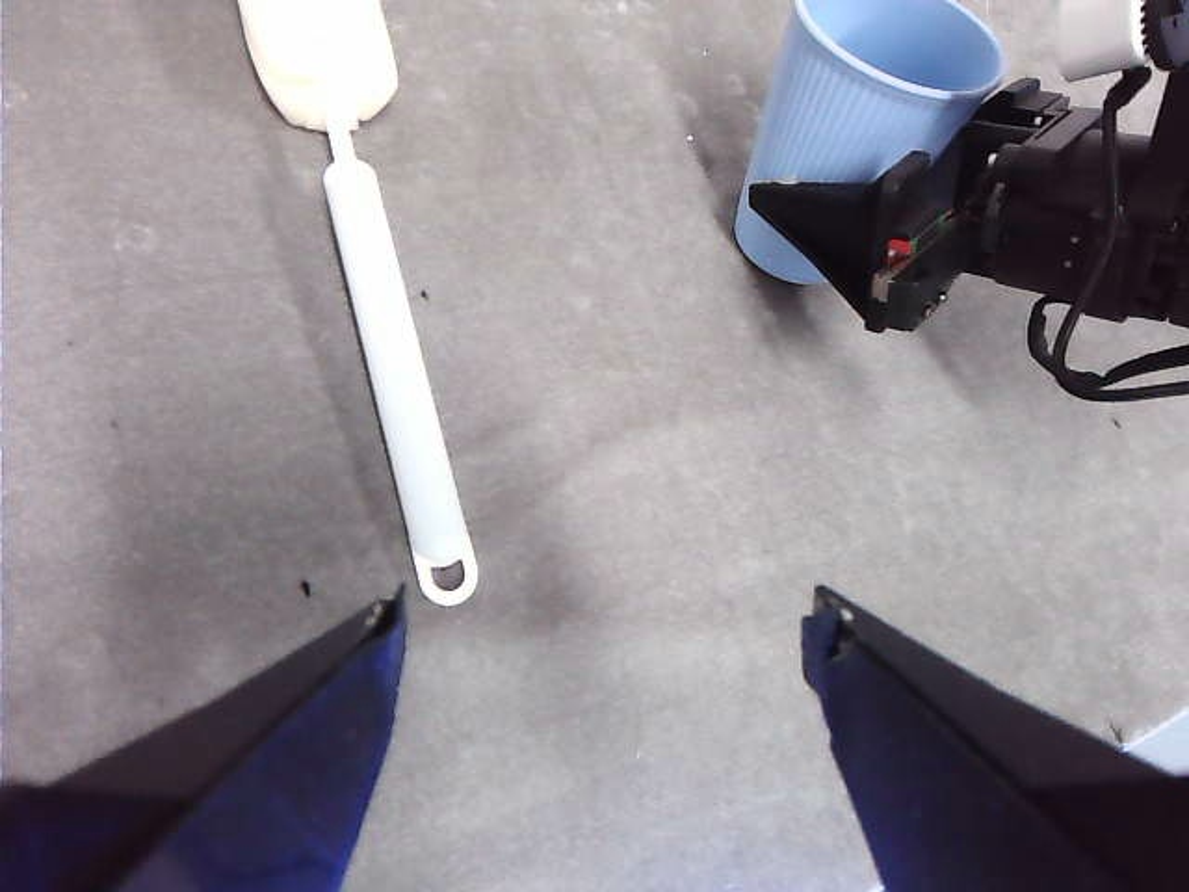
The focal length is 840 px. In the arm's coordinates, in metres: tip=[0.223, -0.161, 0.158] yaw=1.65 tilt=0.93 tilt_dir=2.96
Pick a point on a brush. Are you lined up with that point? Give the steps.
Brush: pixel (391, 370)
Spot straight below the gripper: (450, 773)
Offset right in the picture: about -0.036 m
Offset up in the picture: about 0.122 m
Picture right, in the arm's axes = (cos(yaw), sin(yaw)) = (cos(1.65), sin(1.65)) = (-0.079, 0.997)
Picture up, in the arm's axes = (-sin(yaw), cos(yaw)) = (-0.997, -0.079)
Move = offset right * picture right + offset up * picture up = -0.036 * (-0.079, 0.997) + 0.122 * (-0.997, -0.079) = (-0.119, -0.046) m
Target = tip + move = (0.223, -0.161) + (-0.119, -0.046) = (0.104, -0.207) m
Length of the move = sqrt((-0.119)^2 + (-0.046)^2) = 0.128 m
Lined up (within 0.02 m)? 0.128 >= 0.02, so no
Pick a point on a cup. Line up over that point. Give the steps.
Cup: pixel (848, 112)
Spot straight below the gripper: (450, 773)
Offset right in the picture: about 0.108 m
Offset up in the picture: about 0.217 m
Picture right, in the arm's axes = (cos(yaw), sin(yaw)) = (cos(1.65), sin(1.65)) = (-0.079, 0.997)
Picture up, in the arm's axes = (-sin(yaw), cos(yaw)) = (-0.997, -0.079)
Move = offset right * picture right + offset up * picture up = 0.108 * (-0.079, 0.997) + 0.217 * (-0.997, -0.079) = (-0.225, 0.091) m
Target = tip + move = (0.223, -0.161) + (-0.225, 0.091) = (-0.002, -0.070) m
Length of the move = sqrt((-0.225)^2 + 0.091^2) = 0.243 m
Lined up before the move (within 0.02 m)? 0.243 >= 0.02, so no
